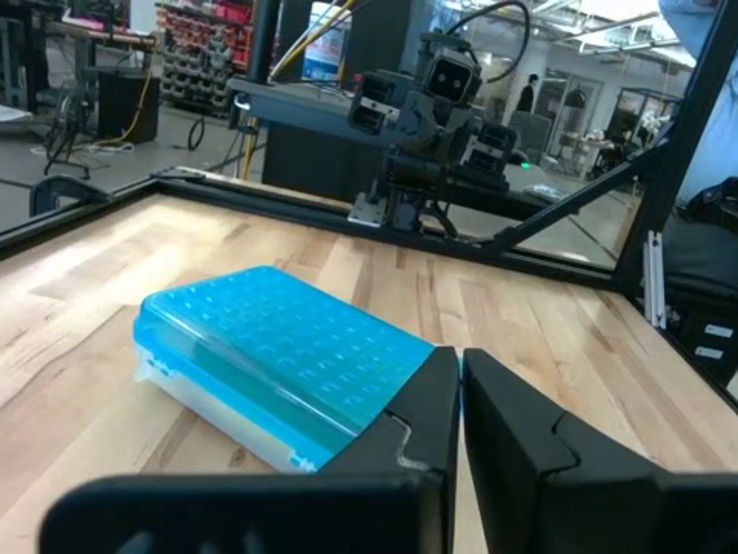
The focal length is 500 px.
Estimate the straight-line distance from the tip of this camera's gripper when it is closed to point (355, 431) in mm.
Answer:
164

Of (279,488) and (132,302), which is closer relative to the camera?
(279,488)

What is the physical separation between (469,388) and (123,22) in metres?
4.69

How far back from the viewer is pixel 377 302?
0.55m

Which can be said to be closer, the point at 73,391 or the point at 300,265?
the point at 73,391

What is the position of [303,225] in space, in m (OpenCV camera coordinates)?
(-0.092, -0.074, 0.726)

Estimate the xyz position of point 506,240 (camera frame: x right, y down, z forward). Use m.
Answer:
(0.208, -0.054, 0.735)

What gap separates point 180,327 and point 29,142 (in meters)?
3.94

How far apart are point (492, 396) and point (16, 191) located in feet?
10.63

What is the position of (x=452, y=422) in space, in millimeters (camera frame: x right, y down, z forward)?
(12, 21, 71)

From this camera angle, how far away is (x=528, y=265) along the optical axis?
72.1 centimetres

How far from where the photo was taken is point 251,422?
29.5 centimetres

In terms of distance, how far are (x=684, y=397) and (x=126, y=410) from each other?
0.49 m

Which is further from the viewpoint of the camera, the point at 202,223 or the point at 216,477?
the point at 202,223

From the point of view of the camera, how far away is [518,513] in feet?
0.21

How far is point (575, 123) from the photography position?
3.96 m

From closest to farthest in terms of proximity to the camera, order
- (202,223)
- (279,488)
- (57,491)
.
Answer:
1. (279,488)
2. (57,491)
3. (202,223)

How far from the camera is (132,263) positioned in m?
0.52

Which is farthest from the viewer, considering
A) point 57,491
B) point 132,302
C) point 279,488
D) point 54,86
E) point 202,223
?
point 54,86

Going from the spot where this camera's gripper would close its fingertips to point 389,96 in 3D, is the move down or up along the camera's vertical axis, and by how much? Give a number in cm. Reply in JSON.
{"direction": "up", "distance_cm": 22.9}

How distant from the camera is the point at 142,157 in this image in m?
3.52

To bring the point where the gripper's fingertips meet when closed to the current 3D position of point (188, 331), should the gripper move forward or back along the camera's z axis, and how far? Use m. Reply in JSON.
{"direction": "forward", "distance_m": 0.207}

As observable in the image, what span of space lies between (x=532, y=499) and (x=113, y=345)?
39.5 centimetres

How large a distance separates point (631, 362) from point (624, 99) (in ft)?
12.93

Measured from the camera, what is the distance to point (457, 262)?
27.82 inches

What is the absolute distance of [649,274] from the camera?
65.9cm

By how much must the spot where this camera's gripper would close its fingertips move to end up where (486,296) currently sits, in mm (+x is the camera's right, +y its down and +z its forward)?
(128, 4, 508)
